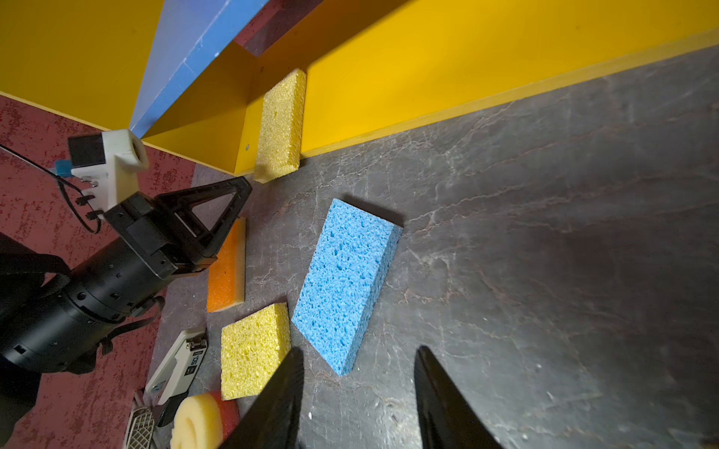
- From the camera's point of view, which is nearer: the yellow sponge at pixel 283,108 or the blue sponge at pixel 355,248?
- Closer: the blue sponge
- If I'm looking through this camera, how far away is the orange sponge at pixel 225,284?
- I'd estimate 33.4 cm.
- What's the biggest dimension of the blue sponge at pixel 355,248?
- Roughly 11.8 cm at its longest.
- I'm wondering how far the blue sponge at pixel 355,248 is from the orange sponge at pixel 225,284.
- ~21.8 cm
